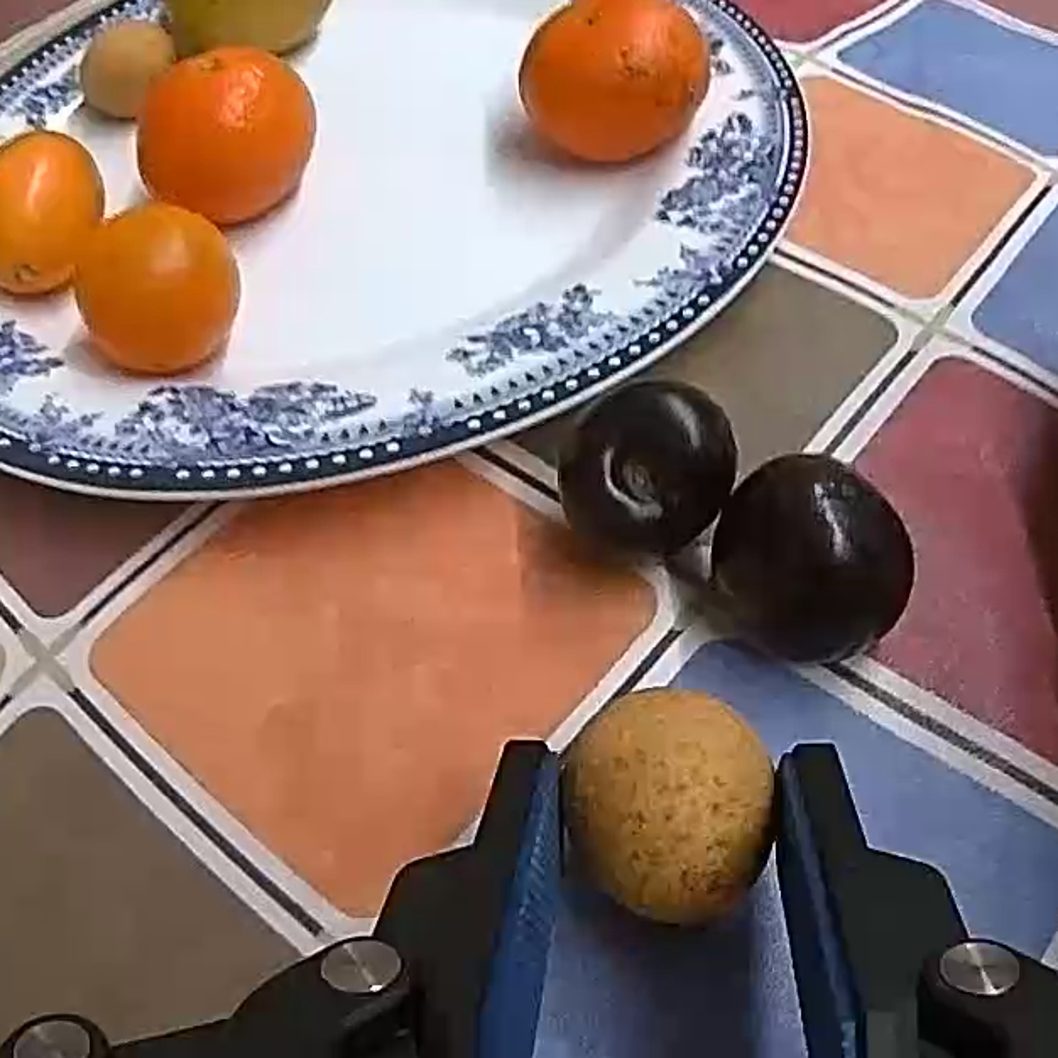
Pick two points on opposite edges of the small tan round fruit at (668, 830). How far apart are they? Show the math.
Actual span ~ 2.8 cm
Edges: (668, 687), (668, 925)
Apparent span = 925 - 687 = 238 px
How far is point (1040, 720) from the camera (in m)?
0.150
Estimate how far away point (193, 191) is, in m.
0.191
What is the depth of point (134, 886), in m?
0.128
